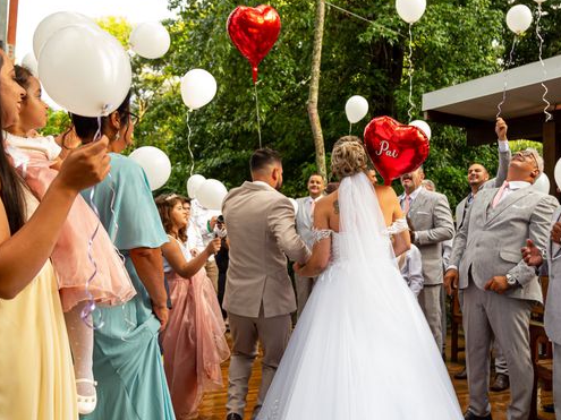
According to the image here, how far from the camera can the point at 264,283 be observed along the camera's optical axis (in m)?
4.31

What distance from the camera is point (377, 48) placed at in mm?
13336

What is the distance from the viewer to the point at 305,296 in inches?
281

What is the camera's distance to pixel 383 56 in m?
13.4

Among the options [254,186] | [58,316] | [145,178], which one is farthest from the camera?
[254,186]

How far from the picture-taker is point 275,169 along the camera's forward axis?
4.50 m

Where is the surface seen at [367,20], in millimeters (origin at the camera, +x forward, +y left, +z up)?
(11496, -1595, 3456)

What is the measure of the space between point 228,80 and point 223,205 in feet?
27.7

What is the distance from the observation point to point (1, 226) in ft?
4.40

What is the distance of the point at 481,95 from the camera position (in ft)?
25.8

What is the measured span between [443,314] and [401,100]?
583 cm

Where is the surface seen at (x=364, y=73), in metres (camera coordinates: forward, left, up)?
(13.14, -1.75, 2.87)

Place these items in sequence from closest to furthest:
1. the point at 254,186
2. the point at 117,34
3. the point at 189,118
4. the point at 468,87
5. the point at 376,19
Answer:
the point at 254,186, the point at 468,87, the point at 376,19, the point at 189,118, the point at 117,34

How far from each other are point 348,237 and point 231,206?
102 cm

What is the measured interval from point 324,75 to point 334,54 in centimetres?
47

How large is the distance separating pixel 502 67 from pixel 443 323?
34.4ft

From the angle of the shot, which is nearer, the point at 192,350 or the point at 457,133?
the point at 192,350

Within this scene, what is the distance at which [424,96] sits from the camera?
29.2 ft

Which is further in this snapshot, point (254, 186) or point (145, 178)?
point (254, 186)

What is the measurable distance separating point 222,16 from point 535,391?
9198 mm

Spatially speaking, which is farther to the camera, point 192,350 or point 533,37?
point 533,37

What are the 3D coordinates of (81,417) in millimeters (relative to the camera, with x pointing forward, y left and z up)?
(2396, 766, -797)

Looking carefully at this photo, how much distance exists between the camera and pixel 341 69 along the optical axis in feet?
44.1
